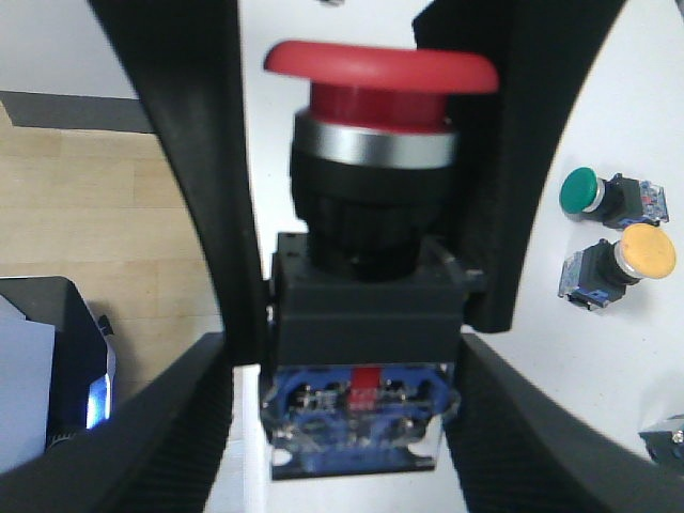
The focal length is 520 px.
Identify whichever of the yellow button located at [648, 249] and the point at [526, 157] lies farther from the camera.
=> Probably the yellow button located at [648, 249].
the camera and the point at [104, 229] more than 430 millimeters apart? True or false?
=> true
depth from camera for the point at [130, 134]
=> Close to 109.0 centimeters.
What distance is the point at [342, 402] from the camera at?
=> Roughly 10.0 centimeters.
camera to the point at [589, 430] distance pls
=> Somewhere near 7.8 centimeters.
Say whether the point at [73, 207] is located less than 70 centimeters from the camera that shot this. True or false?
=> false
